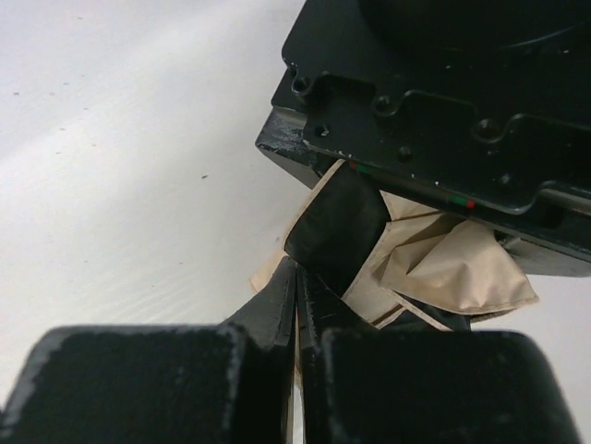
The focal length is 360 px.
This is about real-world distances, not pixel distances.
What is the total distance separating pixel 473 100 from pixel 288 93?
0.042 m

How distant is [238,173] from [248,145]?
0.055 ft

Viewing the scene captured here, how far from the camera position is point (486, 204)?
0.232 ft

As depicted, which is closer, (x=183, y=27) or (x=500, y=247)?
(x=500, y=247)

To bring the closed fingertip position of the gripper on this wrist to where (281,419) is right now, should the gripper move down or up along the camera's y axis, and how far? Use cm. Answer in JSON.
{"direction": "down", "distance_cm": 2.1}

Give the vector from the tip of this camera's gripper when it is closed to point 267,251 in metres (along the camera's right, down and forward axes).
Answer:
(-0.015, 0.001, 0.048)

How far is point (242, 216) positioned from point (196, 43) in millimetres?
104

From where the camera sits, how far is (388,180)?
3.53 inches

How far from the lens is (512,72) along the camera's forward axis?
0.069m

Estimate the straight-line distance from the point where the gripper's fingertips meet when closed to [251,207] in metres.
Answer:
0.060

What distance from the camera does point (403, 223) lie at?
100 millimetres

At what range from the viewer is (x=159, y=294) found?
7.35 inches

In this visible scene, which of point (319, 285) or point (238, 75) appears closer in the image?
point (319, 285)

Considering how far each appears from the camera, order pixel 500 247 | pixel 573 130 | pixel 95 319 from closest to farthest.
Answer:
1. pixel 573 130
2. pixel 500 247
3. pixel 95 319

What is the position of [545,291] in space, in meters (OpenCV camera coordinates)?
(0.153, 0.046, 0.219)

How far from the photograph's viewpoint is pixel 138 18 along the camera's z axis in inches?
8.03

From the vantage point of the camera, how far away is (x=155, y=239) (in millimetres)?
190

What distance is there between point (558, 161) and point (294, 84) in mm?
57

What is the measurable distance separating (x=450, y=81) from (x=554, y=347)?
216 mm

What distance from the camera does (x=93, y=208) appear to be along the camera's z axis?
0.188m

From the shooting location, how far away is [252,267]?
19.5cm

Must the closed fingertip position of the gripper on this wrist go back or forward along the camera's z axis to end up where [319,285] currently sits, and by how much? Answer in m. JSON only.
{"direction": "back", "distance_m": 0.040}

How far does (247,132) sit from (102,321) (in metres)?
0.125

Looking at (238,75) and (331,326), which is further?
(238,75)

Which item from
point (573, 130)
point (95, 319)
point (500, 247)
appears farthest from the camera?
point (95, 319)

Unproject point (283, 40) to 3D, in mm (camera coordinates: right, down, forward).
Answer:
(-8, -105, 213)

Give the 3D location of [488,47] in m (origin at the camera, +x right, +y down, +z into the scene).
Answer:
(0.037, -0.032, 0.068)
